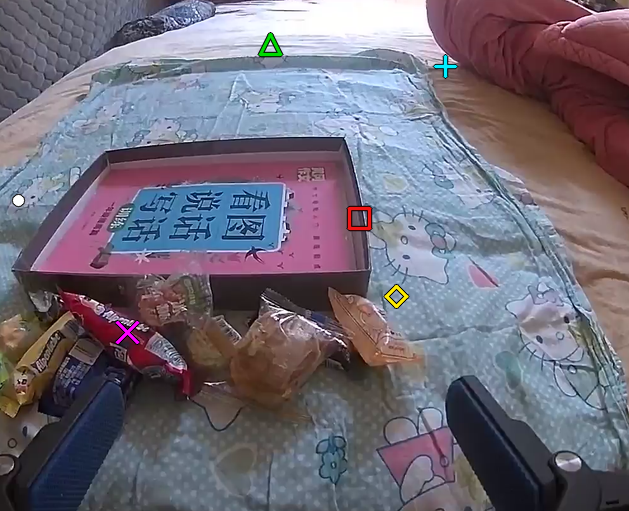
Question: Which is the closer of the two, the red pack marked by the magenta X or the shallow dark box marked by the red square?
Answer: Closer: the red pack

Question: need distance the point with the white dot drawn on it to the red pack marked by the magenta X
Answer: I get 33.7 cm.

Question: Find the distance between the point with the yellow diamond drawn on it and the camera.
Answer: Close to 29.8 cm.

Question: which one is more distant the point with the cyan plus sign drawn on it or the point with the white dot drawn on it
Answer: The point with the cyan plus sign drawn on it is deeper.

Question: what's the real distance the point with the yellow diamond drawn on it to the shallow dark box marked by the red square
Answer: Close to 7.5 cm.

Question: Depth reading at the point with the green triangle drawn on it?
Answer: The depth is 88.2 cm.

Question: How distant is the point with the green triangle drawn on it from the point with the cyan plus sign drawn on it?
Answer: Close to 43.4 cm.

